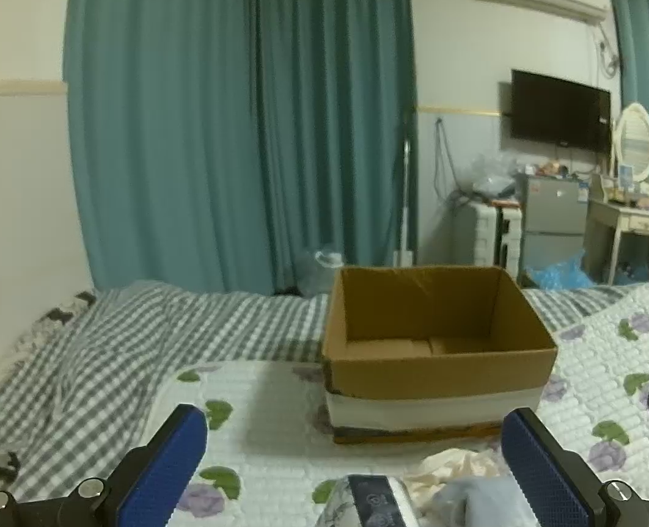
> Tell me how much more distant the point at (291, 22) is than the point at (168, 311). I need it in meters. No need to be exact.
Seen from the camera, the point at (291, 22) lies further off than the point at (168, 311) by about 1.3 metres.
> For this image, determine the depth of the point at (585, 66). I need it in meters. No need to be exact.
The z-distance from the camera to the point at (585, 66) is 1.7 metres.
> Out of the point at (232, 115) and the point at (301, 392), which is closer in?
Of the point at (232, 115) and the point at (301, 392), nearest the camera position is the point at (301, 392).
> What's the depth to the point at (275, 7) (meters)? No need to be exact.
As far as I can tell, the point at (275, 7) is 1.9 metres from the camera.
